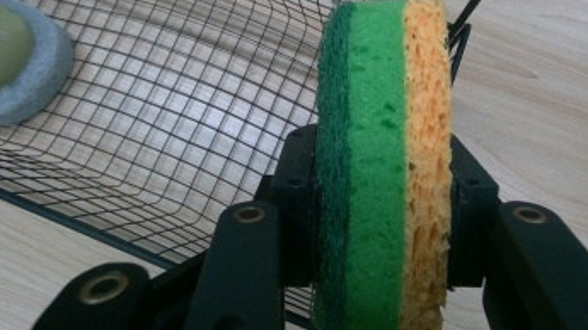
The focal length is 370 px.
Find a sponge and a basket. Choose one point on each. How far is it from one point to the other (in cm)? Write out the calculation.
Sponge: at (17, 84), depth ≈ 21.5 cm
Basket: at (193, 14), depth ≈ 25.3 cm
Difference across the image ≈ 10.3 cm
Depth difference = 25.3 - 21.5 = 3.8 cm
Straight-line distance = √(difference across the image² + depth difference²) = √(10.3² + 3.8²) = 11.0 cm
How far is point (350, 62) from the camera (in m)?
0.074
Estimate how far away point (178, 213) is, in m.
0.221
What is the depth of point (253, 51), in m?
0.247
